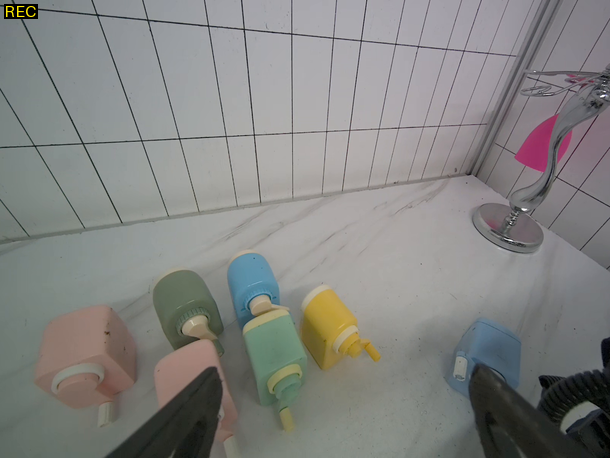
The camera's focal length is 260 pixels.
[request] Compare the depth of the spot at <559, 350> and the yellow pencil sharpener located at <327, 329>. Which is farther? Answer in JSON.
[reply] {"result": "spot at <559, 350>"}
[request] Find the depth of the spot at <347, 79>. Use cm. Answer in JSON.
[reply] {"result_cm": 51.3}
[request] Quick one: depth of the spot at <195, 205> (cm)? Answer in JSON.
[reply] {"result_cm": 56.8}
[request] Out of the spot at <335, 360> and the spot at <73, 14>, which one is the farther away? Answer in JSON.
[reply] {"result": "spot at <73, 14>"}
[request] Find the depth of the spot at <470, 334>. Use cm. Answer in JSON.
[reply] {"result_cm": 28.8}
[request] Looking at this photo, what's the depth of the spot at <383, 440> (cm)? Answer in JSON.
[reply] {"result_cm": 27.3}
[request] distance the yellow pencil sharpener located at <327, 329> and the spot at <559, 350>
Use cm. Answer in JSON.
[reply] {"result_cm": 37.1}
